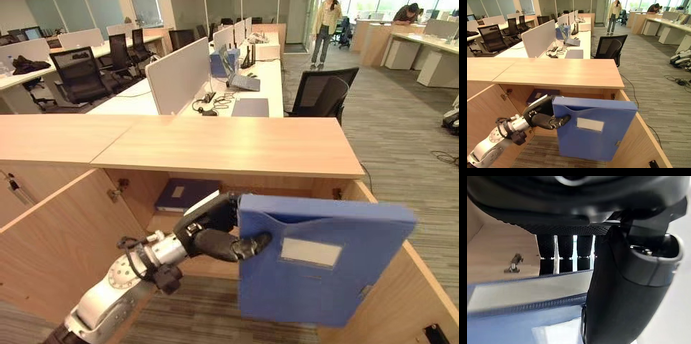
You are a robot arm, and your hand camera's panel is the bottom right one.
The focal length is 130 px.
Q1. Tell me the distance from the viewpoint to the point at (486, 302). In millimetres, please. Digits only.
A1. 108

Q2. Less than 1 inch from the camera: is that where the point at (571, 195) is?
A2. No.

